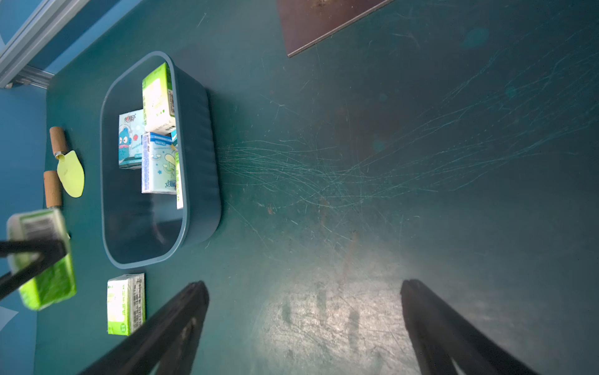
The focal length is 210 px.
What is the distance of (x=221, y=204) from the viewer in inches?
11.32

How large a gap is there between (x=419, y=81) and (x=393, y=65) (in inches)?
1.19

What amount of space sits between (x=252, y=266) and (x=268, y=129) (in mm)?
161

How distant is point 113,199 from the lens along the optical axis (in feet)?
0.969

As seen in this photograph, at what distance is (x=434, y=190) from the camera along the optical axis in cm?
19.1

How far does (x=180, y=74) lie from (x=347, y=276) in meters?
0.298

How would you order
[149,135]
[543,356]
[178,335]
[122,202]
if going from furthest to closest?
[122,202] > [149,135] > [543,356] > [178,335]

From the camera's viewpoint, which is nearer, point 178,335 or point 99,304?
point 178,335

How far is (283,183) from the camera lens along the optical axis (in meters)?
0.253

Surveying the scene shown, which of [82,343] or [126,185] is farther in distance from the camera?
[82,343]

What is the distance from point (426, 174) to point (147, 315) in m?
0.434

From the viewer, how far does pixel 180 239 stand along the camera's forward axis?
22.3cm

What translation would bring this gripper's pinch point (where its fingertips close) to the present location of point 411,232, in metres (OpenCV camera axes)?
(0.104, -0.004, 0.100)

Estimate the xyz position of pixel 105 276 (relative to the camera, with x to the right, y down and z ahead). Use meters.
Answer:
(-0.356, 0.169, 0.385)

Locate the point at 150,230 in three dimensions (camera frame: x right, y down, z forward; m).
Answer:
(-0.229, 0.076, 0.323)

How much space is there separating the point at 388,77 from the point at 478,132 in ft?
0.305

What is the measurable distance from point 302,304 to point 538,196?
22.7 cm

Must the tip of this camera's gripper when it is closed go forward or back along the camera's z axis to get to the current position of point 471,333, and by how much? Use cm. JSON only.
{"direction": "back", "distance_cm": 3.0}

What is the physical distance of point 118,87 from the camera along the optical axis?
0.312 meters

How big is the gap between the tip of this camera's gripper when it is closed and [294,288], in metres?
0.155

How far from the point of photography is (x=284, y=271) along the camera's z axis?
0.243 metres

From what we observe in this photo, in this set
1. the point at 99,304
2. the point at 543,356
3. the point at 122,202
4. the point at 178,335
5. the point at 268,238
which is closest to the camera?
the point at 178,335

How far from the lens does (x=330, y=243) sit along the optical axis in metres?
0.224

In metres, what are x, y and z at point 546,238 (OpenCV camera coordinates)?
(0.187, 0.044, 0.159)

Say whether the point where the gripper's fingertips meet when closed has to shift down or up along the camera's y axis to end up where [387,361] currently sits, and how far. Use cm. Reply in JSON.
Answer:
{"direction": "down", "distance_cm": 10.7}

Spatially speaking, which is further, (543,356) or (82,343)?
(82,343)

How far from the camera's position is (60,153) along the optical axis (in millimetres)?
474
